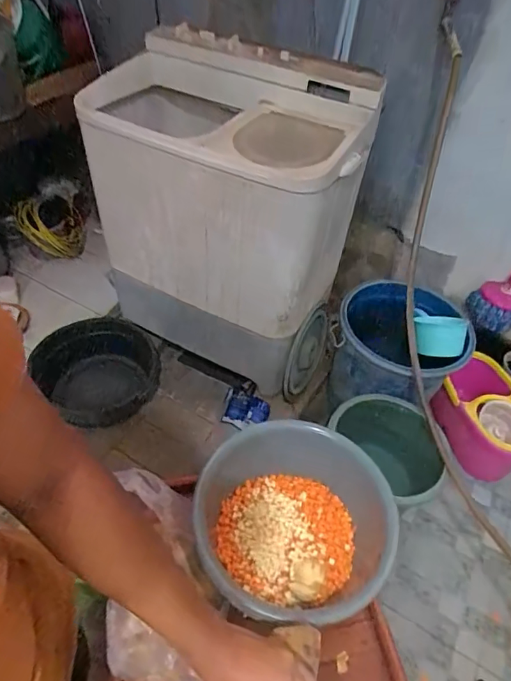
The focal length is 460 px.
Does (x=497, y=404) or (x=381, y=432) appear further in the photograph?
(x=497, y=404)

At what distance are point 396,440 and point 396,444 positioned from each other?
0.44 inches

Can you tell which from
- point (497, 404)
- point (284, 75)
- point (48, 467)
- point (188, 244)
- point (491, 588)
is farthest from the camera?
point (497, 404)

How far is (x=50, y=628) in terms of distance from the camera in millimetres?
429

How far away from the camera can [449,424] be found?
1.567m

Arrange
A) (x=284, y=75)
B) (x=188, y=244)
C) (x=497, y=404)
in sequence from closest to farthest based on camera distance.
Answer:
1. (x=284, y=75)
2. (x=188, y=244)
3. (x=497, y=404)

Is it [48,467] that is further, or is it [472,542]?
[472,542]

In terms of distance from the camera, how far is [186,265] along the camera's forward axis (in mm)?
1249

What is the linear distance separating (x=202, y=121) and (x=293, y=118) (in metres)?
0.271

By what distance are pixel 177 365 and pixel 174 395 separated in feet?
0.359

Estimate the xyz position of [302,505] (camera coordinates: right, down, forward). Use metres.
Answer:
(0.083, 0.291, 0.814)

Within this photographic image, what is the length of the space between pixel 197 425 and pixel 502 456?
993 mm

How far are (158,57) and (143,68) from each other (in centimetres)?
7.1

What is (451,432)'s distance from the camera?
156.2cm

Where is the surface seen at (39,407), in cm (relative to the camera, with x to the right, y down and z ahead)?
(-16.1, 5.0, 34.5)

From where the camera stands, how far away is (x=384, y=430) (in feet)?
4.526

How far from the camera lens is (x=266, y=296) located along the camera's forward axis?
48.77 inches

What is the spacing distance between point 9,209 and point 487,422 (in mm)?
2031

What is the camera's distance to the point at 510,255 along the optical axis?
1617 millimetres

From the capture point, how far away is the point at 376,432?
1.388 m

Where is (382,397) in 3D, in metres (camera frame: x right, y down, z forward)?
(0.382, 0.170, 1.390)

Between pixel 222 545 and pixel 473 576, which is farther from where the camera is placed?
pixel 473 576

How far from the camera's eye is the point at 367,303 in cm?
159.0
